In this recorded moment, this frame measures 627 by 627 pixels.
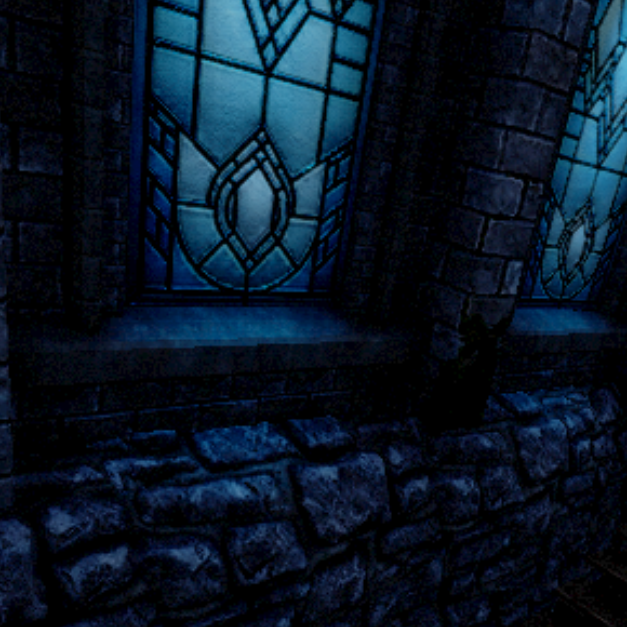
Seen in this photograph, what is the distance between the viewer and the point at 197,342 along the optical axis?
3.69 m

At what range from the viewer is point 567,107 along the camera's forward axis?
482 centimetres

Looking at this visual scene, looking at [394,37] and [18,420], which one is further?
[394,37]

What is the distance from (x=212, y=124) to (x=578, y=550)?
485 centimetres

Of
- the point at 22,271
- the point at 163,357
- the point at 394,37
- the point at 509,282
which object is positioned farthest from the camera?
the point at 509,282

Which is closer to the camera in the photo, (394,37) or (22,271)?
(22,271)

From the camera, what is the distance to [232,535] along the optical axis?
367cm

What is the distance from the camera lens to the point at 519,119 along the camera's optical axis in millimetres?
4139

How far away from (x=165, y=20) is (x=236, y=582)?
2646mm

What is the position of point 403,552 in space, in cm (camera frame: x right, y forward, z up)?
(60, 448, -163)

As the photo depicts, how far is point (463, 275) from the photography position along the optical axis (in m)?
4.42

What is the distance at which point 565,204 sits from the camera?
5.42 metres

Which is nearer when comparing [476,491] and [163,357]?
[163,357]

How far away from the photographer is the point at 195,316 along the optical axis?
151 inches

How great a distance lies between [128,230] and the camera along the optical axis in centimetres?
361

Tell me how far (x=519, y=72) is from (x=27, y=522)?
3.43 metres

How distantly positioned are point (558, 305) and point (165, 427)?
3.51m

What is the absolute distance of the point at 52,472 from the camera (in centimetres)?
349

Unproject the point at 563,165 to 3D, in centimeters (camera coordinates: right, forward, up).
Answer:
(189, 527, 108)

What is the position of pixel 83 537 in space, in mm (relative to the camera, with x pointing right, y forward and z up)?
(-1052, 3324, -1062)

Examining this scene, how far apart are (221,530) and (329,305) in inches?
59.4

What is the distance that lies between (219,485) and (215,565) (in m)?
0.42

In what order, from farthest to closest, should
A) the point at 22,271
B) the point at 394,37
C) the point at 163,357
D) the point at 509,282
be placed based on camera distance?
the point at 509,282, the point at 394,37, the point at 163,357, the point at 22,271
